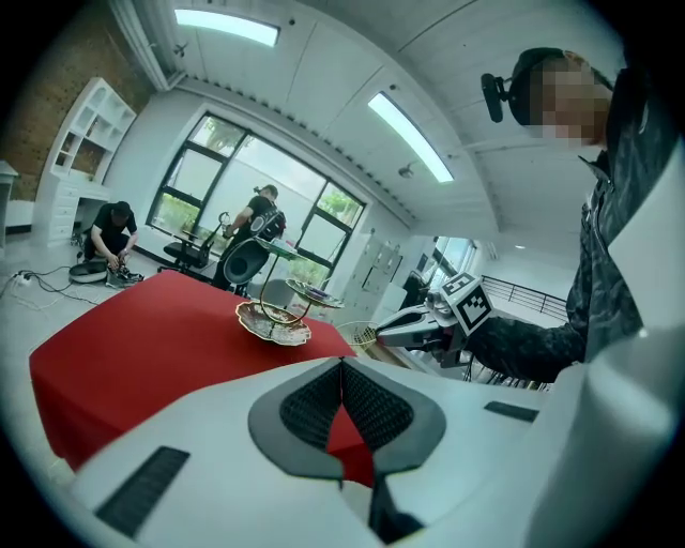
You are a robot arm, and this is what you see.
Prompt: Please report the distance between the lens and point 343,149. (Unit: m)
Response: 2.34 m

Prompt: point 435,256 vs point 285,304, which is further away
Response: point 435,256

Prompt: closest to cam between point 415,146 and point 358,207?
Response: point 415,146

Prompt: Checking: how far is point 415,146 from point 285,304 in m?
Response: 2.11 m

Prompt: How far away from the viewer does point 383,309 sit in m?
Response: 3.23 m

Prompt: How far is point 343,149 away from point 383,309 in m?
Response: 3.10 m

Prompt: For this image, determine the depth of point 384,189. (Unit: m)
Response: 2.99 m

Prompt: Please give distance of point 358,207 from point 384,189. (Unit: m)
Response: 0.66 m

